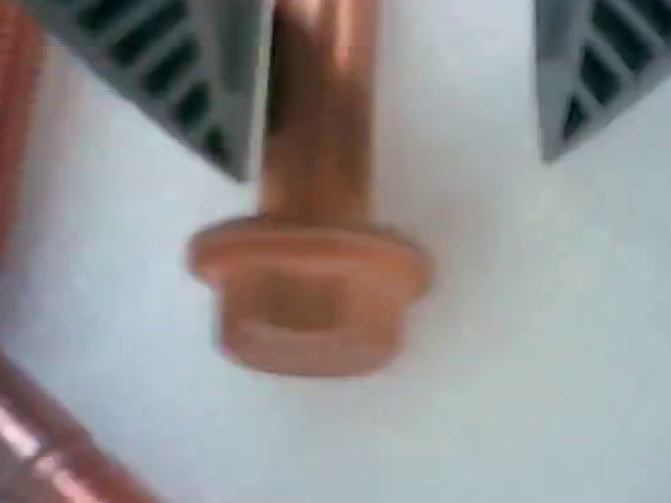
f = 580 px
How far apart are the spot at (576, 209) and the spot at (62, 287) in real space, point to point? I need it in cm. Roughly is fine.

11

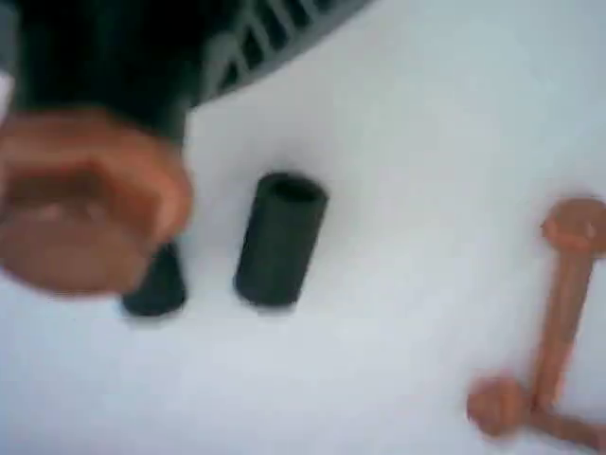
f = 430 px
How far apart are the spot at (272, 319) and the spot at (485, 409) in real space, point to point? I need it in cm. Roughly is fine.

11

